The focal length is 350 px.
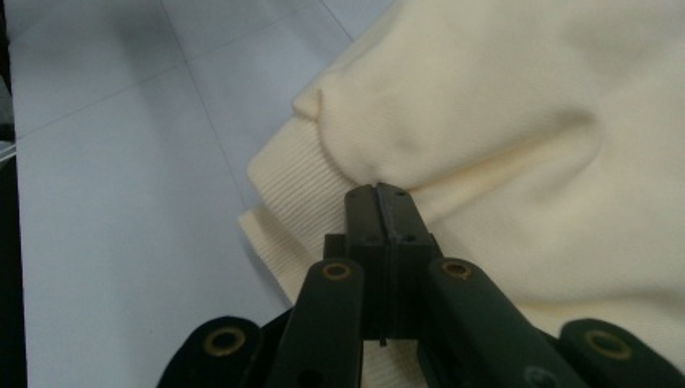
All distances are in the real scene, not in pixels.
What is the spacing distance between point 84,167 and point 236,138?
0.09 metres

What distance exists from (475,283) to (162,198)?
160 mm

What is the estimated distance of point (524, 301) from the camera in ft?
0.41

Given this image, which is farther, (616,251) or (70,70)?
(70,70)

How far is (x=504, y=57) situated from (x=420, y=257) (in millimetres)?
90

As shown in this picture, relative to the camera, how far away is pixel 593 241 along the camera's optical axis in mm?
126

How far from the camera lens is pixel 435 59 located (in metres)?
0.12

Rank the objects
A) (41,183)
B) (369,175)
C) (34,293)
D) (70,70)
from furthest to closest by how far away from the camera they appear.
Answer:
(70,70) > (41,183) > (34,293) > (369,175)

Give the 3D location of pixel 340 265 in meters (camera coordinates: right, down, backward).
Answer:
(0.000, 0.015, -0.073)

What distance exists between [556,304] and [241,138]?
15.9 centimetres

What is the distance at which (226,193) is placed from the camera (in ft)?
0.57

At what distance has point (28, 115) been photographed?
21.1cm

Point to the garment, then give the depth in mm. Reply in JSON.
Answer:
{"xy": [535, 154], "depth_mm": 132}

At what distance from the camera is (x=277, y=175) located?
0.13 meters

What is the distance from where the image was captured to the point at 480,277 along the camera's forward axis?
0.07m

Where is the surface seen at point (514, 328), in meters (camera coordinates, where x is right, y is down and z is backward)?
(0.027, 0.021, -0.055)

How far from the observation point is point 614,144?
0.496 ft
